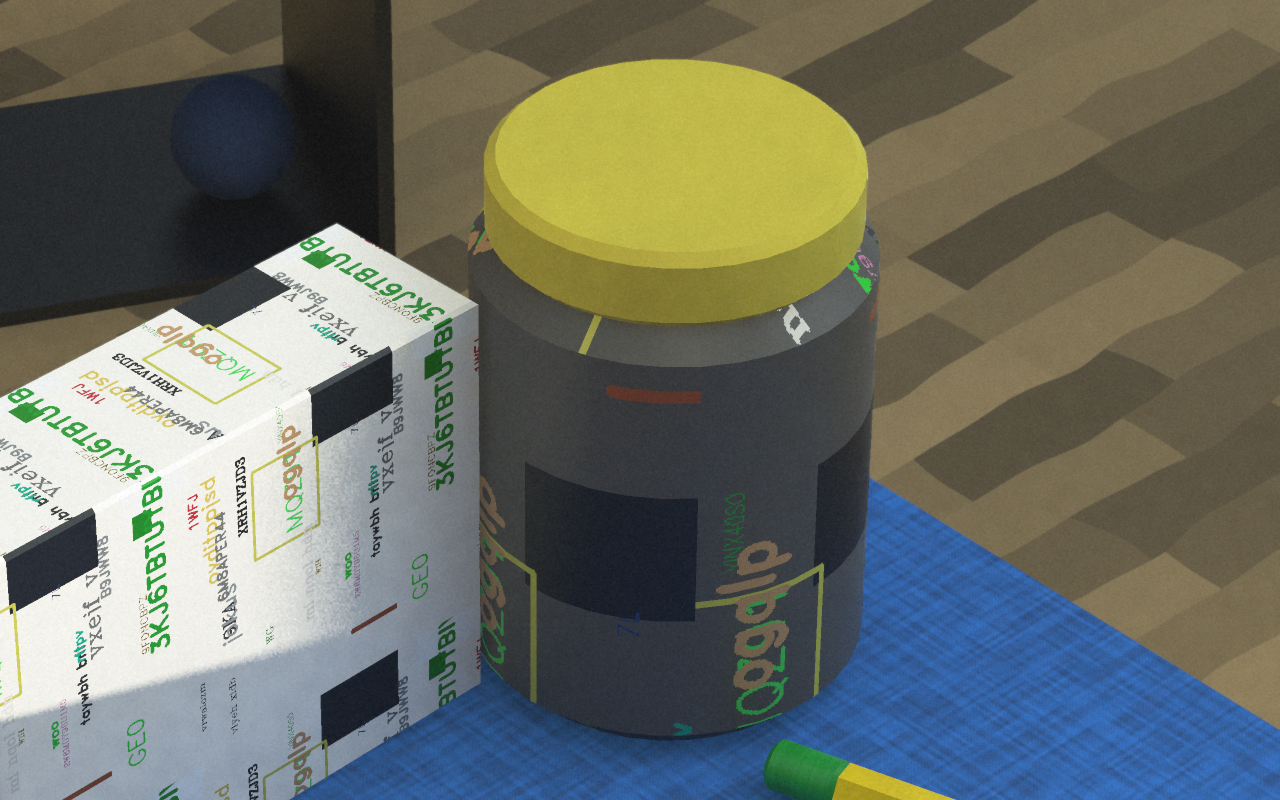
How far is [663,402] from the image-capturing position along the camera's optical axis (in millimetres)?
817

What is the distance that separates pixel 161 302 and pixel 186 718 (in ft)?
5.587

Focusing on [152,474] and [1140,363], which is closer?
[152,474]

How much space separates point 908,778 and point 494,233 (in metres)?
0.125

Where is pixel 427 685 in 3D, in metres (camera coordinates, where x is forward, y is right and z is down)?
(0.867, -0.038, 0.051)

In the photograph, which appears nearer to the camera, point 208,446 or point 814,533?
point 208,446

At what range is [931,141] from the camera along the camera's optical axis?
2650 mm

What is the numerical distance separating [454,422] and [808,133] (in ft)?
0.261

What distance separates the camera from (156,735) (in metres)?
0.815

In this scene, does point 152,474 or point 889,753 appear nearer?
point 152,474

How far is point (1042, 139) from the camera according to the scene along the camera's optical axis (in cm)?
265.4

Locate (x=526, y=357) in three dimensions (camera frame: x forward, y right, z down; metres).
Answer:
(0.824, -0.019, -0.007)

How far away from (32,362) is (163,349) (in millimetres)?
1663

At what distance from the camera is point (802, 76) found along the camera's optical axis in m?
2.705

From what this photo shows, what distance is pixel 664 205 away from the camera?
0.817 metres

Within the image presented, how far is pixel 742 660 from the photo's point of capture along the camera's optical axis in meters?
0.852

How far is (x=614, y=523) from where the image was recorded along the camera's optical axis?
0.833m

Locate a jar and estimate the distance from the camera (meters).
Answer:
(673, 396), 0.816 meters
